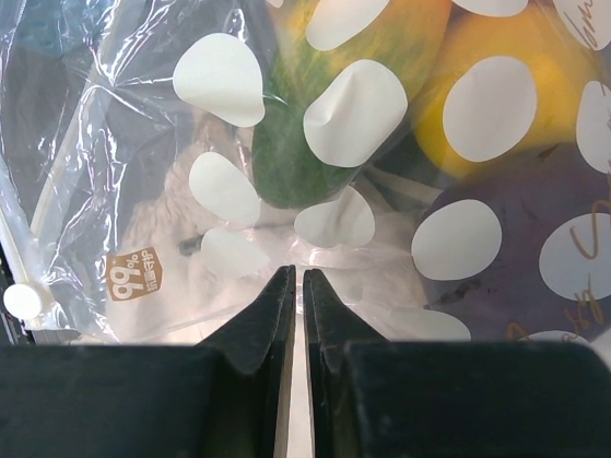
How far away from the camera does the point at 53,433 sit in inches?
1.21

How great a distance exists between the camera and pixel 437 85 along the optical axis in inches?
4.76

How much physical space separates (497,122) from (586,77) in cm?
3.8

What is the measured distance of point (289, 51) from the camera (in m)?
0.12

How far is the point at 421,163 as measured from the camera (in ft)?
0.43

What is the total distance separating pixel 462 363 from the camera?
0.111 ft

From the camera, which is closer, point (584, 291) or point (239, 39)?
point (239, 39)

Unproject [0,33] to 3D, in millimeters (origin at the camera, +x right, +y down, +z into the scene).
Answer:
(-96, -62, 133)

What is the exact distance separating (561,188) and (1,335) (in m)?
0.41

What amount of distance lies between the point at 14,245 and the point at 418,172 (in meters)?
0.15

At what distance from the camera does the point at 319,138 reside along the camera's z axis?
117mm

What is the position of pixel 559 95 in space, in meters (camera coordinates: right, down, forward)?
(0.077, -0.041, 0.130)

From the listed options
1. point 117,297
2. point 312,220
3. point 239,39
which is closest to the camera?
point 239,39

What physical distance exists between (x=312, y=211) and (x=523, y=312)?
3.21 inches

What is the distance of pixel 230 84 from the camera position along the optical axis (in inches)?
4.55

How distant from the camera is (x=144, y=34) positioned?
12.5 centimetres

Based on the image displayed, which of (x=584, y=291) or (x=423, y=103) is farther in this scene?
(x=584, y=291)

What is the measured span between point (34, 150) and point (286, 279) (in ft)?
0.33

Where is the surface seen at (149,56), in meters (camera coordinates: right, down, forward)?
(-0.046, -0.051, 0.126)

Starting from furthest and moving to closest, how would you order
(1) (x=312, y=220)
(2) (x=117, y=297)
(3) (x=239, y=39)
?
1. (2) (x=117, y=297)
2. (1) (x=312, y=220)
3. (3) (x=239, y=39)

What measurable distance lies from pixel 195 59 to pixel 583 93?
119 millimetres

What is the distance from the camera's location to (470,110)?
4.88 inches

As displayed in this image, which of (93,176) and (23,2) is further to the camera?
(93,176)
